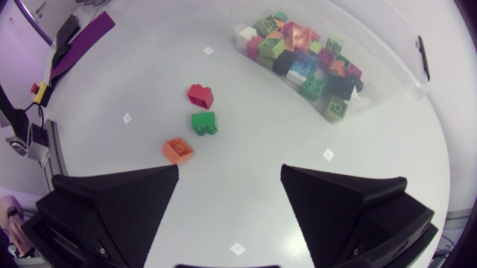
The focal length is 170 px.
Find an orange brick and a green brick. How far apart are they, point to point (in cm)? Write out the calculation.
Orange brick: pixel (177, 152), depth: about 21.8 cm
Green brick: pixel (204, 120), depth: about 22.4 cm
Gap in the image plane: about 5.6 cm
Depth gap = 22.4 - 21.8 = 0.6 cm
Total distance = sqrt(gap in the image plane^2 + depth gap^2) = sqrt(5.6^2 + 0.6^2) = 5.6 cm
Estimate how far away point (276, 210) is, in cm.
21.0
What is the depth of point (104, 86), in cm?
29.7
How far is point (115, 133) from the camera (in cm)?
25.9
